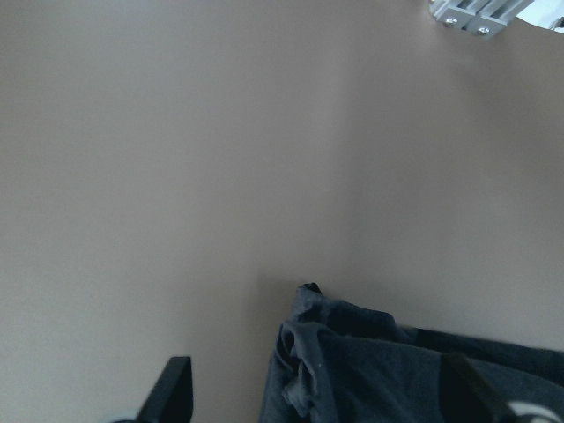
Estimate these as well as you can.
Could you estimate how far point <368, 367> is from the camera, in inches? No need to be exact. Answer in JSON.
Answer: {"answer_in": 11}
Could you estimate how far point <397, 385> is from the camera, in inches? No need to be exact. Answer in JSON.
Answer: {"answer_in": 11}
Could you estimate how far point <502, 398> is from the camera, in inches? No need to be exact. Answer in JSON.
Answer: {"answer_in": 4}
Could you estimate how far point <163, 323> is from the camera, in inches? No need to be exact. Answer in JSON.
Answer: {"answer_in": 11}
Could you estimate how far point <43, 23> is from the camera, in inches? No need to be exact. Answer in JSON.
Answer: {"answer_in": 12}
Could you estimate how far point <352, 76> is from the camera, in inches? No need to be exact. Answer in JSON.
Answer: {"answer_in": 14}
